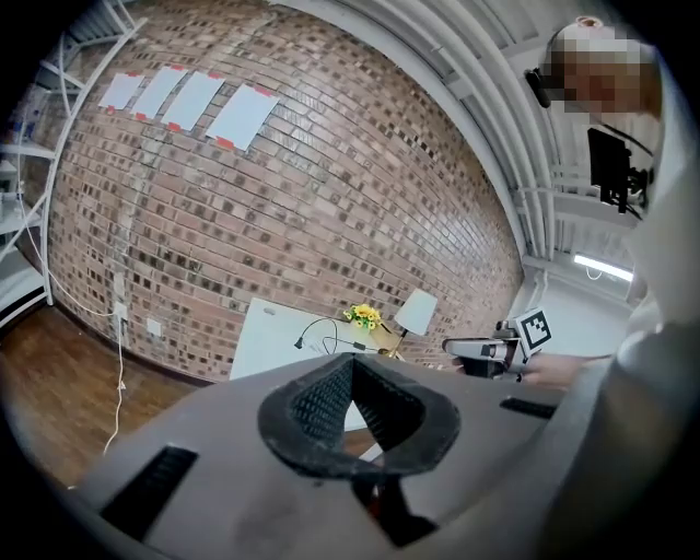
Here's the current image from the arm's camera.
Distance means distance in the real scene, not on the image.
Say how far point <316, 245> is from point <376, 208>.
I get 37.5 centimeters.
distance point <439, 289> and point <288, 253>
It comes to 115.9 centimeters.
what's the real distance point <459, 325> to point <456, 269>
78.8 centimeters or so.
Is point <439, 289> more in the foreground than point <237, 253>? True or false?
false
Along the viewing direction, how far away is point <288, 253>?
Close to 73.4 centimeters.
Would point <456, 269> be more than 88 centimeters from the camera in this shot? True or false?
true
